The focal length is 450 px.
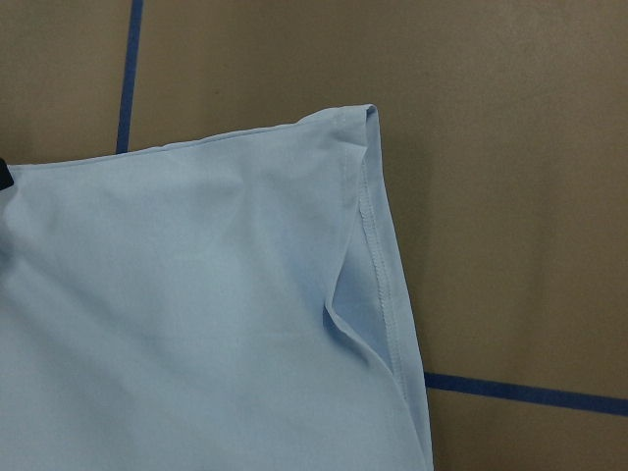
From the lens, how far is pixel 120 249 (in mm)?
336

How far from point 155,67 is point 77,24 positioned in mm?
82

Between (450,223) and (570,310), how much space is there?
8.9 centimetres

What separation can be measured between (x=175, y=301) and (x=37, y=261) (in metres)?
0.119

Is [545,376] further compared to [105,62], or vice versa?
[105,62]

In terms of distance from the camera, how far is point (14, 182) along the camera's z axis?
0.358 metres

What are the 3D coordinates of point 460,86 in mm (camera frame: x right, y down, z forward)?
(96, -97, 300)

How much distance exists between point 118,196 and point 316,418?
0.703 ft

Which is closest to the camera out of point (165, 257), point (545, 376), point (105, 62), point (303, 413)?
point (545, 376)

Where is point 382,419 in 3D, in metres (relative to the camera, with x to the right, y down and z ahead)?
(0.043, 0.119, 0.292)

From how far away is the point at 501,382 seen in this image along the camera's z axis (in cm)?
28.3

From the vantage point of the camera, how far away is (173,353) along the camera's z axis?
32.2cm

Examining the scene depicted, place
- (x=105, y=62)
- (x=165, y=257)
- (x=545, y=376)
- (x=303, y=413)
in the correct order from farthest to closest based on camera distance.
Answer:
(x=105, y=62), (x=165, y=257), (x=303, y=413), (x=545, y=376)

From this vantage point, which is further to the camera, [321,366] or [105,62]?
[105,62]

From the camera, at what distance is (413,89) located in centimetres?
30.6

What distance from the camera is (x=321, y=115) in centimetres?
30.4

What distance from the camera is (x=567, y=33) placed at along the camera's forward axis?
0.948 feet

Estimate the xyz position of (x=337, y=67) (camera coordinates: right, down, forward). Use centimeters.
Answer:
(1.5, -11.7, 31.8)

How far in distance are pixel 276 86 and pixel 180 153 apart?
0.279 ft

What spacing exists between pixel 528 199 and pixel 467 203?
0.121 feet

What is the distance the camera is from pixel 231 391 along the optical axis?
0.311 m

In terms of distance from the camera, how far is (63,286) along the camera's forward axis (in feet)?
1.125

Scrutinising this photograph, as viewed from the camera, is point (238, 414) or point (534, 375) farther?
point (238, 414)
